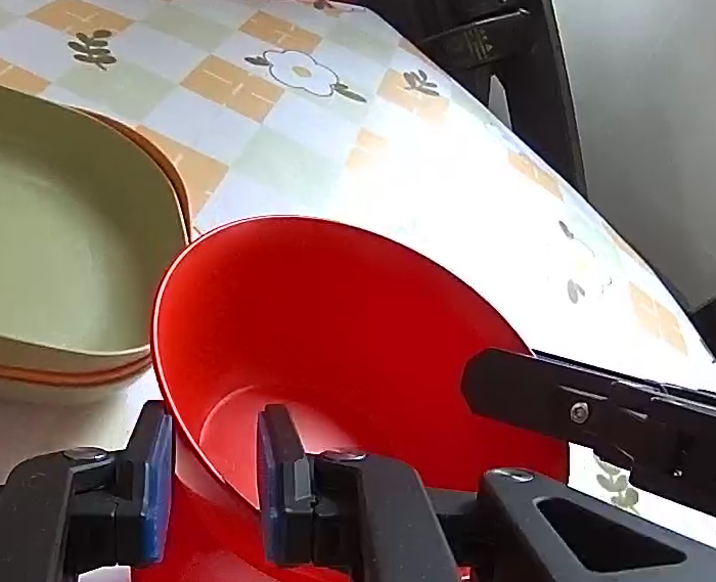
Prompt: I need to know which of point (712,160) and point (131,101) is farther from the camera.
Response: Point (712,160).

Prompt: Distance between point (7,507) and point (704,435) please
Response: 5.1in.

Prompt: From where this photo was taken, how far away is point (245,270)?
Response: 8.1in.

Prompt: Between point (193,116) and point (327,39), how much farther out is the latter?
Response: 6.5in.

